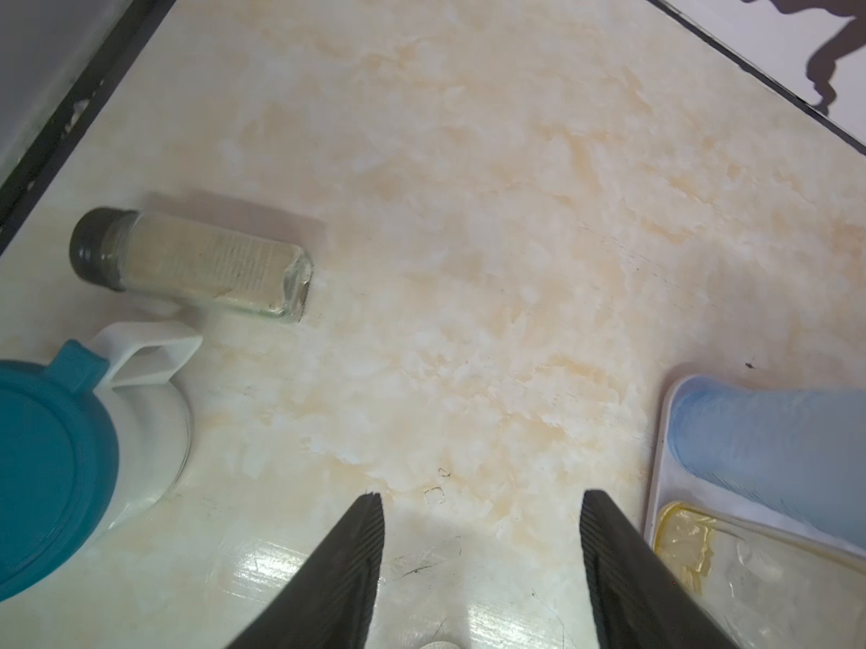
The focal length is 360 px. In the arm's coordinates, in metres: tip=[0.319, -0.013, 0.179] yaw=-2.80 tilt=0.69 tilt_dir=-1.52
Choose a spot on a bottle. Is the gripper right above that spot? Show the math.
Bottle: pixel (150, 253)
Where the gripper would land: (419, 435)
Offset right in the image ≈ -0.148 m
Offset up in the image ≈ 0.096 m
Image right, in the arm's axes = (cos(yaw), sin(yaw)) = (cos(-2.80), sin(-2.80)) = (-0.942, -0.335)
Image up, in the arm's axes = (-sin(yaw), cos(yaw)) = (0.335, -0.942)
Move = offset right × image right + offset up × image up = -0.148 × (-0.942, -0.335) + 0.096 × (0.335, -0.942) = (0.172, -0.041) m
Goal = tip + move = (0.319, -0.013) + (0.172, -0.041) = (0.491, -0.054) m
Length of the move = √(0.172² + (-0.041)²) = 0.177 m
Lined up (within 0.02 m)? 0.177 ≥ 0.02, so no
